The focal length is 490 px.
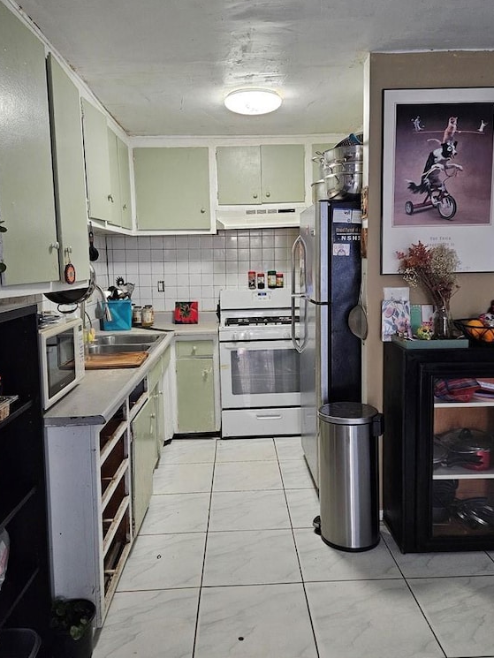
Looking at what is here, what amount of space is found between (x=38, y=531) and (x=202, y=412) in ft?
6.98

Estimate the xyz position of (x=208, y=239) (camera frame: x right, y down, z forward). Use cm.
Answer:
(-34, -78, 425)

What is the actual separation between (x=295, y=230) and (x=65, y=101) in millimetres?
2427

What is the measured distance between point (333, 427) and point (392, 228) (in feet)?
3.39

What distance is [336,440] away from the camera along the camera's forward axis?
93.2 inches

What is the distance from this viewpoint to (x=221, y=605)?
79.5 inches

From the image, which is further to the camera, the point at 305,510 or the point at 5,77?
the point at 305,510

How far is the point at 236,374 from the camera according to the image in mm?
3742

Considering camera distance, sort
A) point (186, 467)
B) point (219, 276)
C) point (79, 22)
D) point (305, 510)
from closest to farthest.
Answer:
point (79, 22) → point (305, 510) → point (186, 467) → point (219, 276)

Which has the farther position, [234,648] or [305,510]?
[305,510]

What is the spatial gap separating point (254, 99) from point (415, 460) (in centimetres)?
214

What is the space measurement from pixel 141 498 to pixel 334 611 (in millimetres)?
1075

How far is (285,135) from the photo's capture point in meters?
3.79

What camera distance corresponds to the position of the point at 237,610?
6.51 ft

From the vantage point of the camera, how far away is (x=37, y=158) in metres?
1.80

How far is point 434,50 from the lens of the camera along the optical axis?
2320mm

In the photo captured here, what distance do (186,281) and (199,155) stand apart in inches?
42.2

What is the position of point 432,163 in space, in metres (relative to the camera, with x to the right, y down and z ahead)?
(0.92, -0.82, 2.39)

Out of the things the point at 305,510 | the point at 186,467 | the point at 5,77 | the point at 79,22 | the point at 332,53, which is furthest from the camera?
the point at 186,467

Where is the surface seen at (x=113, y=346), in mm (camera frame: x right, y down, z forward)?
(-903, 118, 3318)

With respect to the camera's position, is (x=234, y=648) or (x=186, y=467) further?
(x=186, y=467)

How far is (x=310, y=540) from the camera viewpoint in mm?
2470

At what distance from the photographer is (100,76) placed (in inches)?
99.5
